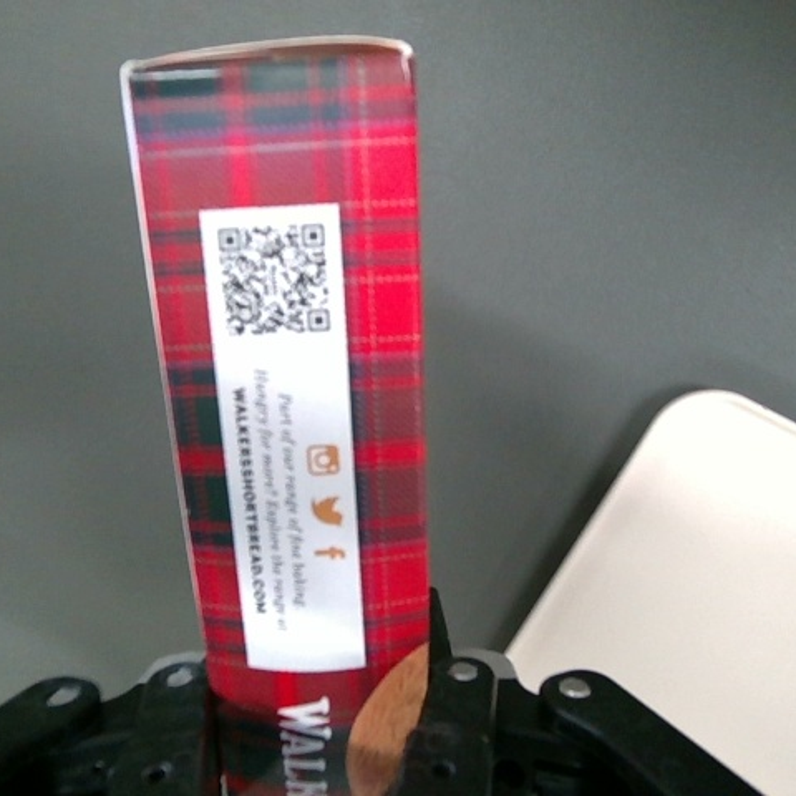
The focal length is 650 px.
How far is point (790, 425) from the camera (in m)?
0.335
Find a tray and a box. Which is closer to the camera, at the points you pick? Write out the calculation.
Tray: pixel (742, 579), depth: about 36.0 cm
Box: pixel (286, 357), depth: about 9.1 cm
Compare the depths: 9.1 < 36.0
Closer: box
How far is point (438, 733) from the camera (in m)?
0.092
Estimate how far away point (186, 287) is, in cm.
8.9
